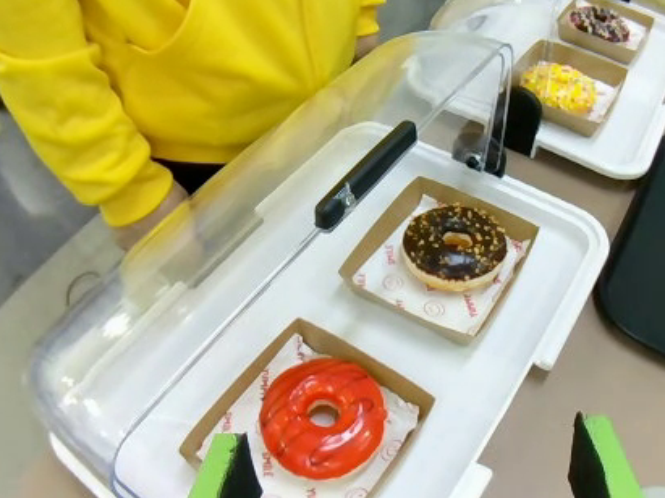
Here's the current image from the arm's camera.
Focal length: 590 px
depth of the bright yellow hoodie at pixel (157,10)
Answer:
47.4 centimetres
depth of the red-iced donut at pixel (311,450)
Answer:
38.4 centimetres
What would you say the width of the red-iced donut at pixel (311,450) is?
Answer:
8.9 centimetres
